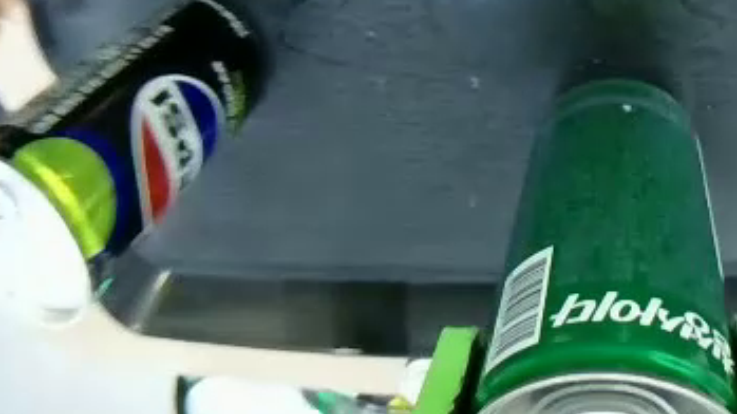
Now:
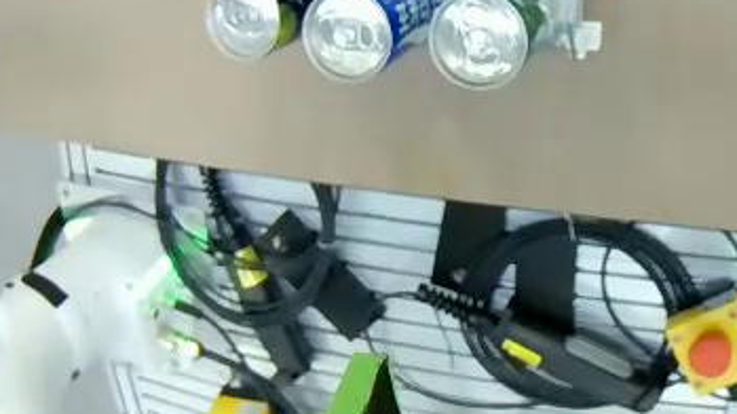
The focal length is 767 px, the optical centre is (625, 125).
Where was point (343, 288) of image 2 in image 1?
out of view
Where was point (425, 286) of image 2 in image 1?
hidden
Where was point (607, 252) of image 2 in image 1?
out of view
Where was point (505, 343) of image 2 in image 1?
out of view
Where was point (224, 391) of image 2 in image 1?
out of view
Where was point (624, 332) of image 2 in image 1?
out of view
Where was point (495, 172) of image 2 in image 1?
hidden
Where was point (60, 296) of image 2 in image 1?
out of view
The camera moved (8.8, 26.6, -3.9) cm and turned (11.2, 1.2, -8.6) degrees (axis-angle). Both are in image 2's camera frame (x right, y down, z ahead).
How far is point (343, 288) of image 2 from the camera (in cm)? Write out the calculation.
In image 1: out of view, so can't triangulate
Estimated depth ≈ 76.3 cm
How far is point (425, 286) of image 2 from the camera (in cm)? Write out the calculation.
In image 1: hidden, so can't triangulate
Estimated depth ≈ 72.8 cm
